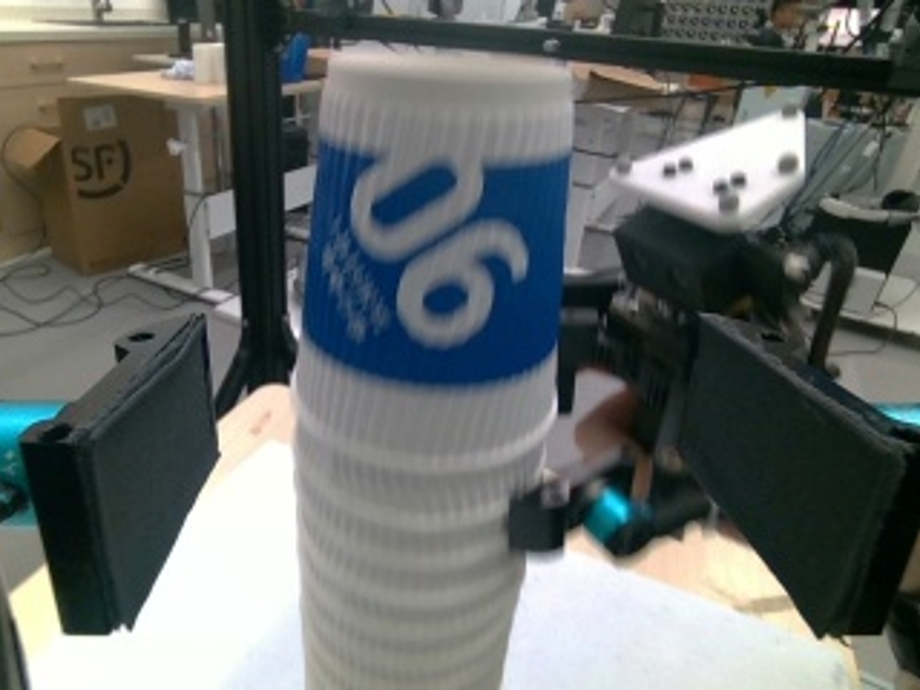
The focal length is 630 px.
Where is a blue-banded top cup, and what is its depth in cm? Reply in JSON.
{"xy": [435, 240], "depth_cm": 13.4}
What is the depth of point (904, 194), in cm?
234.9
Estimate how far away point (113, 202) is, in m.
2.386
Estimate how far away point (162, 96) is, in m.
1.892
